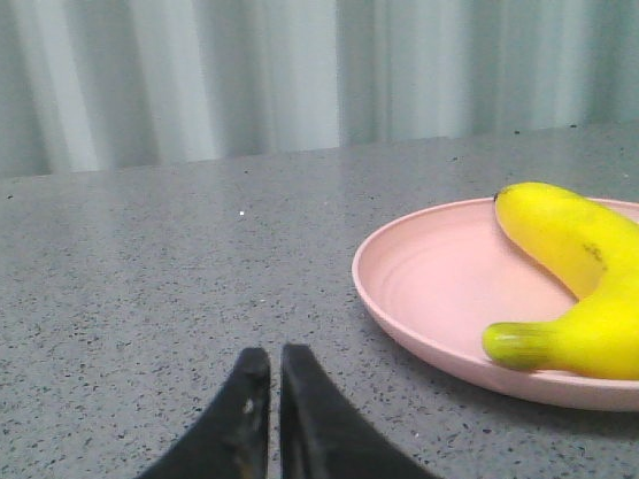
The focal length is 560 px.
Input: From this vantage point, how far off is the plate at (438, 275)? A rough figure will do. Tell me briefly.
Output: About 13 inches from the camera.
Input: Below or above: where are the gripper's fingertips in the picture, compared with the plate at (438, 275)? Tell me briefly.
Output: The gripper's fingertips appear below the plate at (438, 275) in the picture.
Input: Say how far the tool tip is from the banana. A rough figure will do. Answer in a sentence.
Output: It's 9 inches.
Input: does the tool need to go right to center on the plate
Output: yes
